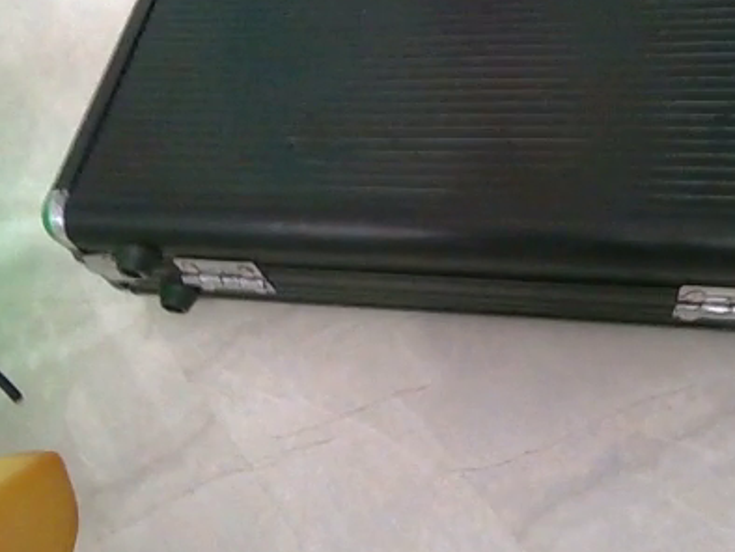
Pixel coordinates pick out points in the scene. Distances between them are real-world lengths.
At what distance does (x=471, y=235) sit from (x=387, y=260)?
30mm

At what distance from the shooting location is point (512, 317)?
0.892 feet

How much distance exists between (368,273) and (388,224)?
0.023m

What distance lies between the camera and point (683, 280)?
0.211m

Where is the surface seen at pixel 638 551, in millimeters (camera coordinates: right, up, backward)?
(85, -86, -229)

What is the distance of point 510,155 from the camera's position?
0.744 ft

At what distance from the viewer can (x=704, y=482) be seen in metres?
0.232

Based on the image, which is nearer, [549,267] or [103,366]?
[549,267]

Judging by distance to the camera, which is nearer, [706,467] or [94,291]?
[706,467]

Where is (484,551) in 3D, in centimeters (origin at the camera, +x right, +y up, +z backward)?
(3.8, -8.8, -24.1)

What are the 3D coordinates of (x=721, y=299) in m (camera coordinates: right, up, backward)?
(0.107, -0.007, -0.216)

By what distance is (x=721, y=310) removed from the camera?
0.723 ft

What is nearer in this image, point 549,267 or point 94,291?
point 549,267

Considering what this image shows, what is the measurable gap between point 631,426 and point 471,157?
10.6 centimetres

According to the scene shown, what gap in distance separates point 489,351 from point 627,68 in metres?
0.111

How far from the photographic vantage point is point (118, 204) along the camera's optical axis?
256 millimetres

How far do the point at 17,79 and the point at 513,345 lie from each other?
30.4 centimetres

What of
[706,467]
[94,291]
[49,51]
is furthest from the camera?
[49,51]

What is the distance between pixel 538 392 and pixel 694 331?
6.0 cm

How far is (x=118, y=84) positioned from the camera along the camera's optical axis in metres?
0.282

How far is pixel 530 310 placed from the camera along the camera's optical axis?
0.251m

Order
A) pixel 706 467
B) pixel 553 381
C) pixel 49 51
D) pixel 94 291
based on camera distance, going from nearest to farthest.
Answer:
pixel 706 467 < pixel 553 381 < pixel 94 291 < pixel 49 51

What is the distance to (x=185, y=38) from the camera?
0.937ft
